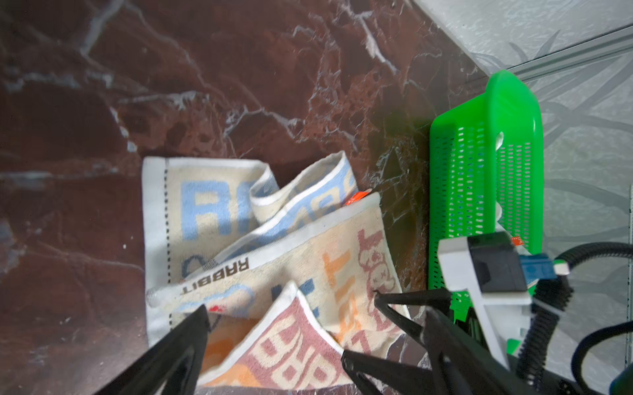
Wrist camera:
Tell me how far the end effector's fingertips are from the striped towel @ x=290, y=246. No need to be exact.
About 0.11 m

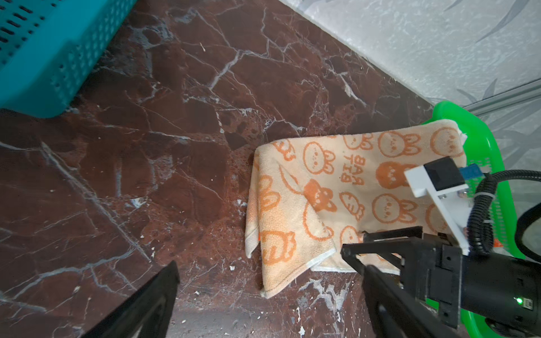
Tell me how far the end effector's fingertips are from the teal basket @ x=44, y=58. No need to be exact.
About 0.16 m

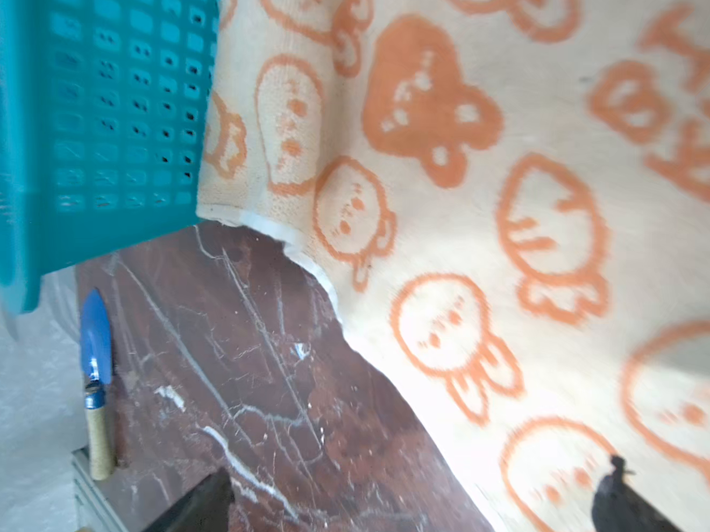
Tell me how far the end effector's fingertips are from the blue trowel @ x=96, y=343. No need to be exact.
About 0.44 m

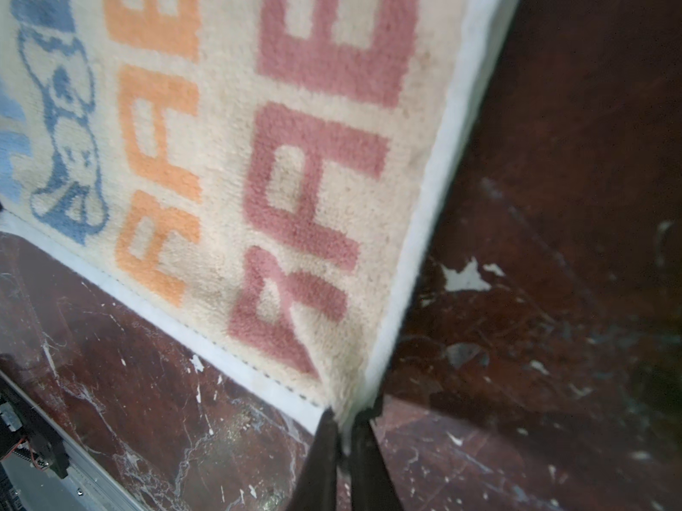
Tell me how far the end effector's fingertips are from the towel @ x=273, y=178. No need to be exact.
About 0.08 m

